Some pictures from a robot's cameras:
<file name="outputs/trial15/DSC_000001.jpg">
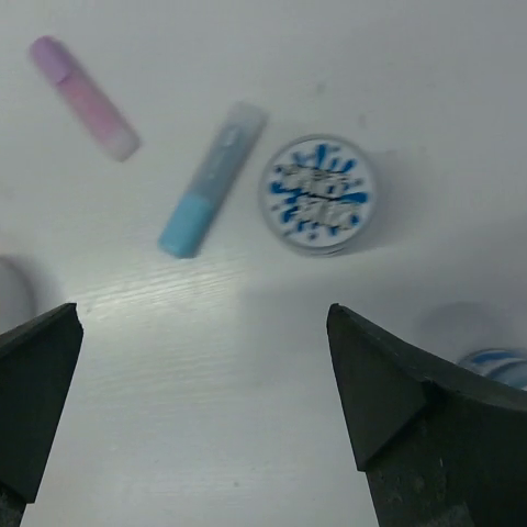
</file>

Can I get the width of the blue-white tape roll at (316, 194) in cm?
about 6.1 centimeters
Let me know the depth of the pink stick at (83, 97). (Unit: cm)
about 32.3 centimeters
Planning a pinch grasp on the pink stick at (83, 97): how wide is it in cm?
about 2.6 centimeters
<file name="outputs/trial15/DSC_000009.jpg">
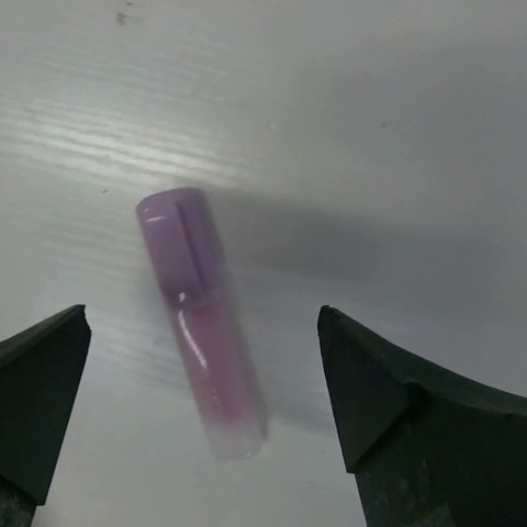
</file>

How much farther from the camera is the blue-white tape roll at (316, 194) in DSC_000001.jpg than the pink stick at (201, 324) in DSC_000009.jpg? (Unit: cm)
5.5 centimeters
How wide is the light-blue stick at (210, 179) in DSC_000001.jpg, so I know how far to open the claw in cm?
about 2.6 centimeters
